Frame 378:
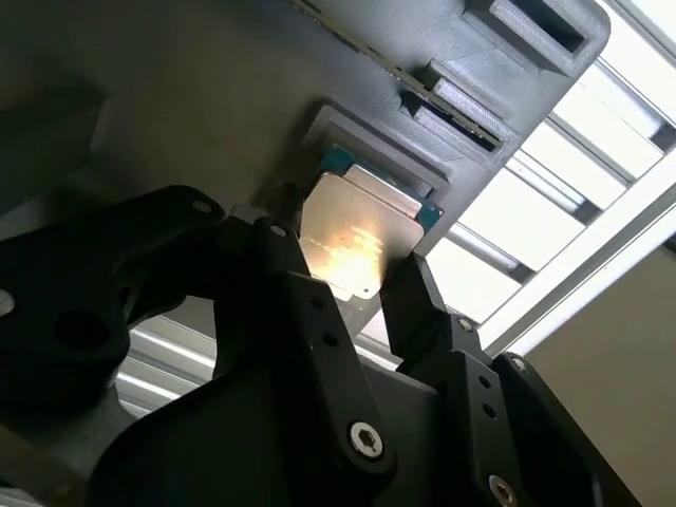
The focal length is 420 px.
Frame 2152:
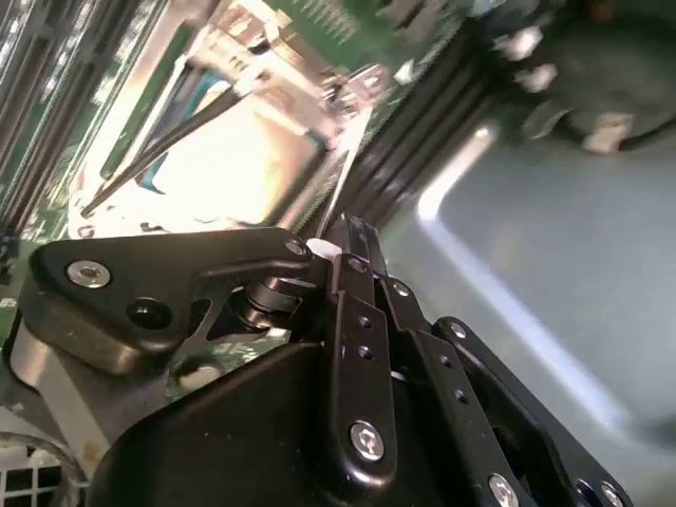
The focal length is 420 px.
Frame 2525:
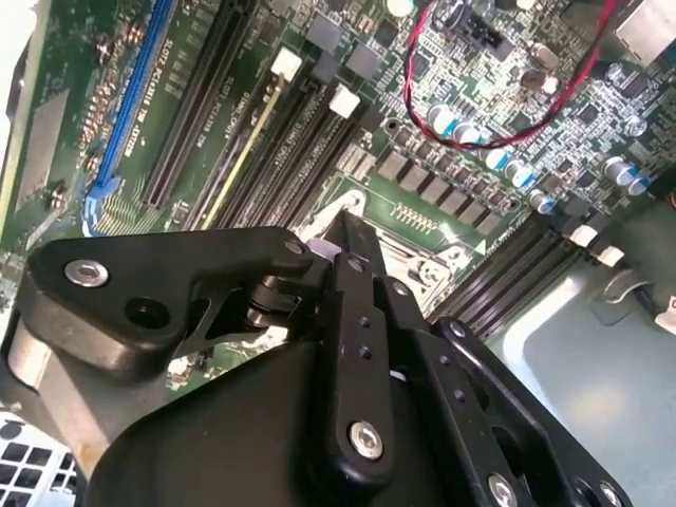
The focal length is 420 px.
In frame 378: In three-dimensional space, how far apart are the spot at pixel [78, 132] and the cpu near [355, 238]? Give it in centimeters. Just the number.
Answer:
10.7
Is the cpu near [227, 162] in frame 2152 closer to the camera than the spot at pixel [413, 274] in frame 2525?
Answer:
Yes
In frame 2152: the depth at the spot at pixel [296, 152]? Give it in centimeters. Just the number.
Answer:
14.3
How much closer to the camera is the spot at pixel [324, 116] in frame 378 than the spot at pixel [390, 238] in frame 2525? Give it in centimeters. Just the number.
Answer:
2.9
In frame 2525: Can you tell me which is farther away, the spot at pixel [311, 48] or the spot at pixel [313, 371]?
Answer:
spot at pixel [311, 48]
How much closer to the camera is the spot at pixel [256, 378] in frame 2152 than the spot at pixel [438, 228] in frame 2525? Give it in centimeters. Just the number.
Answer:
10.8
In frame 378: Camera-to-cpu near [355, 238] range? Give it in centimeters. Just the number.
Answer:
14.6
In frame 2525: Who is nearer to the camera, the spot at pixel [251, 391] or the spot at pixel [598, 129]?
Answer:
spot at pixel [251, 391]
